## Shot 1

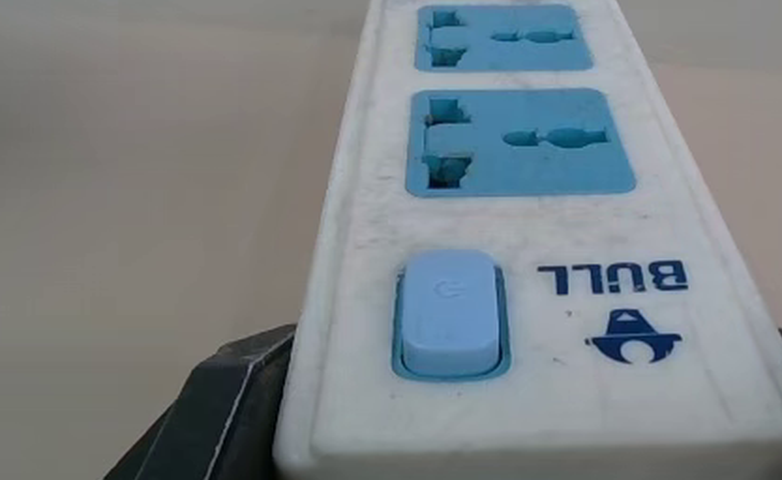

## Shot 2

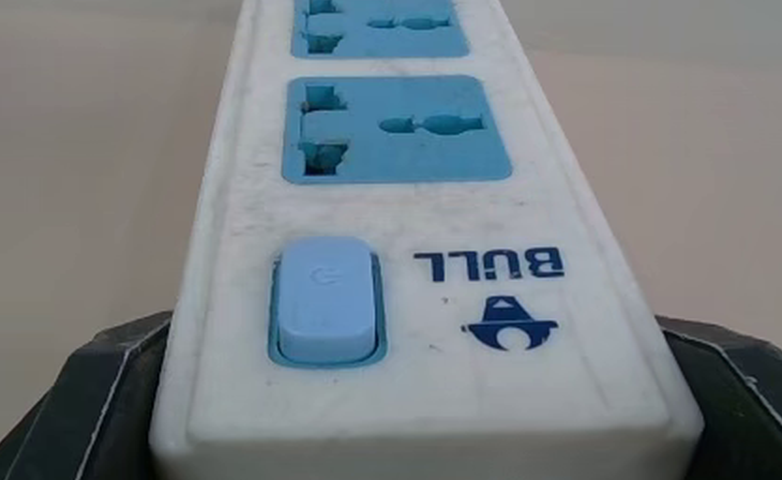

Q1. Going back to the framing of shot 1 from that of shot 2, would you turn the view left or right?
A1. Left

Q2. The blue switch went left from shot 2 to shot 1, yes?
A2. No

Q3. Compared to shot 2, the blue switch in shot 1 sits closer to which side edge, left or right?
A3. Right

